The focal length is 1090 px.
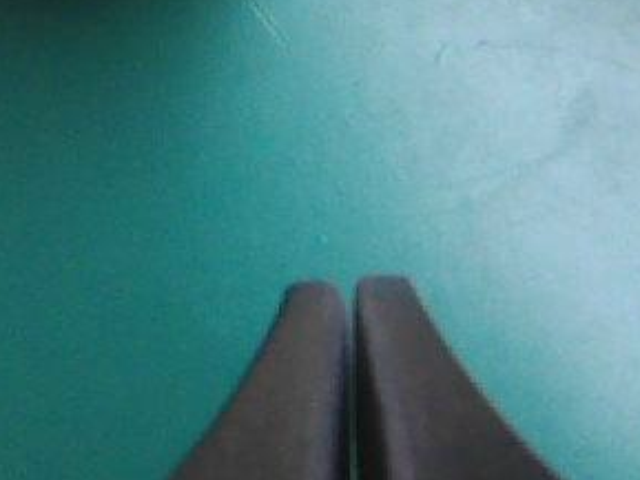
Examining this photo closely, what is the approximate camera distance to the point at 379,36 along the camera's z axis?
0.203m

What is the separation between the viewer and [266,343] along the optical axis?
10.3 cm

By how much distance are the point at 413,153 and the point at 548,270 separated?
0.032 metres

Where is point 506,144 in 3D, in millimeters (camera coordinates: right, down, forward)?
(34, -17, 198)

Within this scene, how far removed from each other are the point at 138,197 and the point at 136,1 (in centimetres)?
3.9

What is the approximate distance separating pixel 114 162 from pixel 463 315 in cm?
7.1

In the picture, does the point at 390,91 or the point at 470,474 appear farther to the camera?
the point at 390,91

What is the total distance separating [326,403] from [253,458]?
10mm

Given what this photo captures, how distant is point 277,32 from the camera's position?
206 mm

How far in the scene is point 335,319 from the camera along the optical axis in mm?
107

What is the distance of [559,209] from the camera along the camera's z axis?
0.195 meters

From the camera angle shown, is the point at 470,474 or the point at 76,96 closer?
the point at 470,474

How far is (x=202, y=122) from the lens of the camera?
0.206 meters

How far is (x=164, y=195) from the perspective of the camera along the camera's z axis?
206mm

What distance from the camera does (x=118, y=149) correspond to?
208 millimetres

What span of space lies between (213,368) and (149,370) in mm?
12

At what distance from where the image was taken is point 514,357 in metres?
0.194

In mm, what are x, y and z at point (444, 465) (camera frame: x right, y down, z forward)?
(9, 16, 83)

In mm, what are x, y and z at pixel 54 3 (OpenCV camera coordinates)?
(-52, -46, 212)
